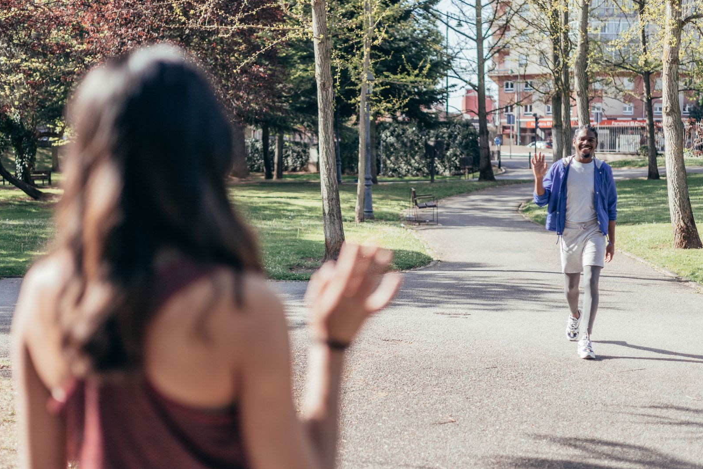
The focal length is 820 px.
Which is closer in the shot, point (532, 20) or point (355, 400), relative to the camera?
point (355, 400)

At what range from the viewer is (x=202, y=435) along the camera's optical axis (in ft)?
4.55

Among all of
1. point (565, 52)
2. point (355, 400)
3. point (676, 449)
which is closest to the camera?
point (676, 449)

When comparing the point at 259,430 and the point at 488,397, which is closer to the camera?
the point at 259,430

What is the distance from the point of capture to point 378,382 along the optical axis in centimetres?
635

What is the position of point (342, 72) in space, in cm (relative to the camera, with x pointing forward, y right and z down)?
(3125, -34, -616)

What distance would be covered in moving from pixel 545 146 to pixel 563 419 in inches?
2732

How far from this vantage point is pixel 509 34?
40074mm

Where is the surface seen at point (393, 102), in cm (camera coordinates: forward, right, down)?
(2286, 116, -368)

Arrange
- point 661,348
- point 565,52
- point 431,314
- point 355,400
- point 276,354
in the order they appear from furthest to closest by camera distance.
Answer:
point 565,52 → point 431,314 → point 661,348 → point 355,400 → point 276,354

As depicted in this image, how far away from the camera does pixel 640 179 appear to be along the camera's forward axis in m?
31.1

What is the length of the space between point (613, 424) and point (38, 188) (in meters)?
29.1

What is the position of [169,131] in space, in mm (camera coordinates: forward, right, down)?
(1360, -300, -170)

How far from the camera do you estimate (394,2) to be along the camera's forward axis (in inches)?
1153

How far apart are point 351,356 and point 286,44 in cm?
2198

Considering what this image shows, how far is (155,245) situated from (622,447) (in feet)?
14.0

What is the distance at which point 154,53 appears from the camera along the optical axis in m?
1.46

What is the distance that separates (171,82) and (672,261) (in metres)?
13.1

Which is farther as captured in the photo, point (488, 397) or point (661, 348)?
point (661, 348)

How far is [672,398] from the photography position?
5.95m

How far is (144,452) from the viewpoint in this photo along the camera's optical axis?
4.57 ft

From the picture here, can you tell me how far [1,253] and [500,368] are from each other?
32.9 ft

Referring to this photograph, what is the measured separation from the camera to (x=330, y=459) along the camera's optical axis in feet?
4.89
